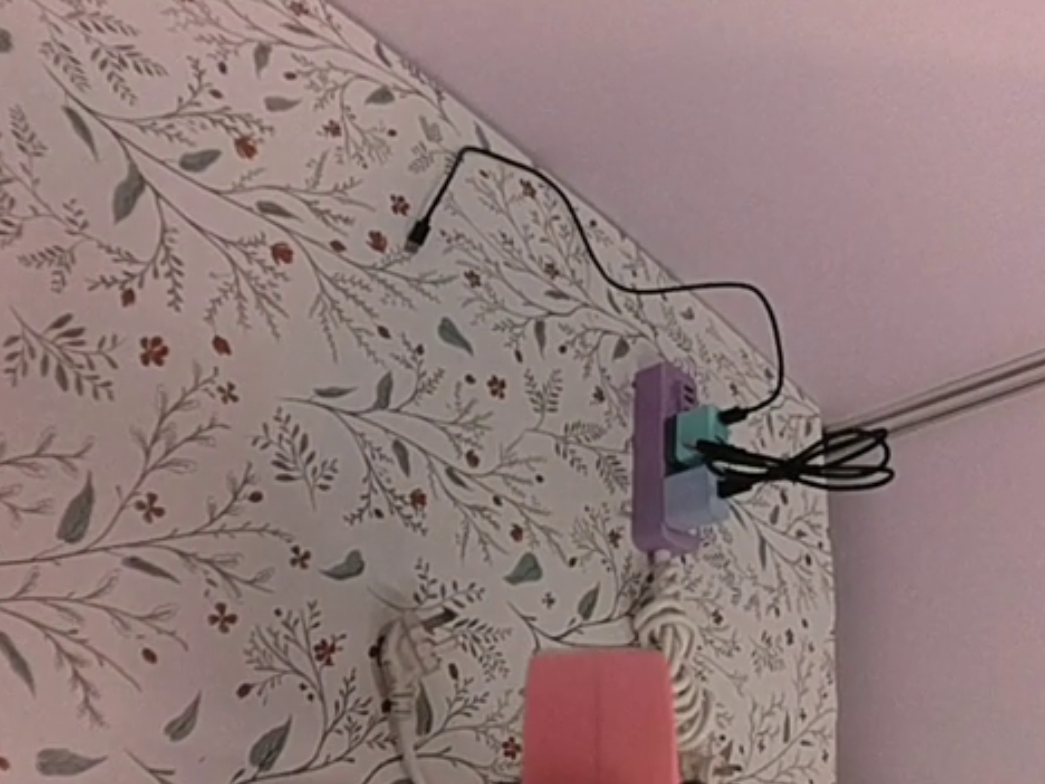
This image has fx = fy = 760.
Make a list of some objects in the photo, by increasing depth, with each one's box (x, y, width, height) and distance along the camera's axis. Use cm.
white power cord: [632, 552, 83, 212]; 54.5 cm
blue plastic object: [663, 465, 67, 67]; 55.2 cm
blue plastic object: [670, 404, 60, 65]; 57.1 cm
purple power strip: [632, 362, 67, 194]; 61.2 cm

